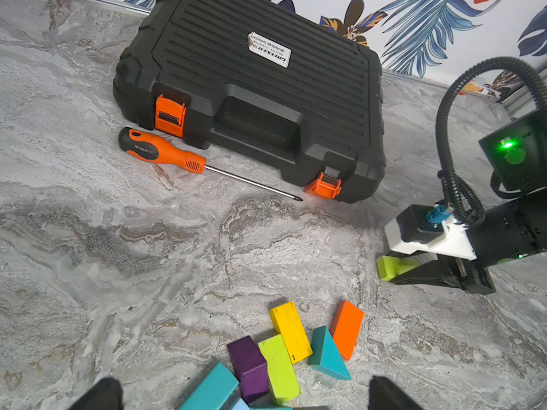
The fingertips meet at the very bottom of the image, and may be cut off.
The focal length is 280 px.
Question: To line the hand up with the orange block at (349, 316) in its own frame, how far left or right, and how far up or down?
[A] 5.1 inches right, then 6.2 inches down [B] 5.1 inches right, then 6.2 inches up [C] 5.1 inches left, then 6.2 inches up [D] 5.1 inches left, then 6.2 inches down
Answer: A

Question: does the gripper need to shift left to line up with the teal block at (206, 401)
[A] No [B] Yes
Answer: B

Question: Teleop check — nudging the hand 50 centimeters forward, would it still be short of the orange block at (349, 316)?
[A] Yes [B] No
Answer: B

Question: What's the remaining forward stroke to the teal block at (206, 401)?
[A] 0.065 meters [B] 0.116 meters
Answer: B

